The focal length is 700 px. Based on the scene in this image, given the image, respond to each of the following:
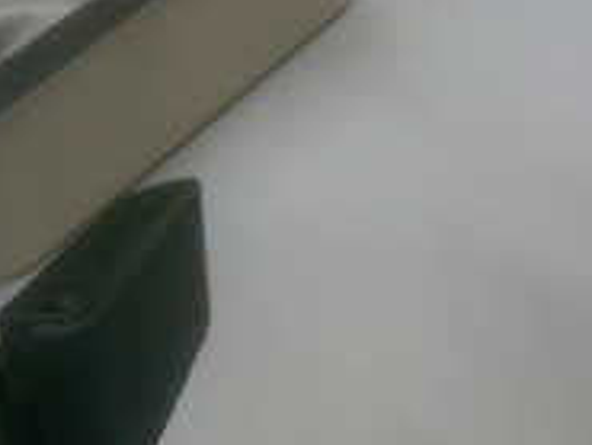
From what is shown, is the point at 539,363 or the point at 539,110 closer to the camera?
the point at 539,363

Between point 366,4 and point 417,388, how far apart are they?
0.741ft

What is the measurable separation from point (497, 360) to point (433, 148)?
10.1 centimetres

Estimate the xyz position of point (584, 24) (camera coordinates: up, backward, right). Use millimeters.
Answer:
(91, -300, 132)

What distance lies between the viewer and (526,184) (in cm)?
25.9

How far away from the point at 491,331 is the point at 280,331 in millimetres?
79

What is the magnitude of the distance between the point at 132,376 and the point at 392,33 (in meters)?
0.302

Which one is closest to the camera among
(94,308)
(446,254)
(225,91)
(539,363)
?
(94,308)

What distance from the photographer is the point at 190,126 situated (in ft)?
1.147

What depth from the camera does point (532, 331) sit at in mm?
223

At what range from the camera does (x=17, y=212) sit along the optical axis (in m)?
0.317

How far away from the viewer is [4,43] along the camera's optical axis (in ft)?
1.240

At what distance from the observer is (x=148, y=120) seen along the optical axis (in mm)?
332

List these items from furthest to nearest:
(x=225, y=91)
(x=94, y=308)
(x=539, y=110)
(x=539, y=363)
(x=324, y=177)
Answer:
(x=225, y=91) > (x=324, y=177) > (x=539, y=110) > (x=539, y=363) > (x=94, y=308)

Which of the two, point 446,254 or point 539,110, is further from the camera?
point 539,110

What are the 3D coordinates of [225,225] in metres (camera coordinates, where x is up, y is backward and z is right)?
(-0.001, -0.311, -0.029)

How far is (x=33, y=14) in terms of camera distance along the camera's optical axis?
376mm

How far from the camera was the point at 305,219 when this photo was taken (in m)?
0.293

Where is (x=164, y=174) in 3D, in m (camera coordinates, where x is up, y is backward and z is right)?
(0.024, -0.348, -0.062)

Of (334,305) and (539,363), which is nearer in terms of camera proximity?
(539,363)

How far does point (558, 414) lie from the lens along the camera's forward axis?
0.204 m

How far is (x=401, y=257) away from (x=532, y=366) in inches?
2.61

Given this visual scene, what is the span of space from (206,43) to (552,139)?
16.6 cm
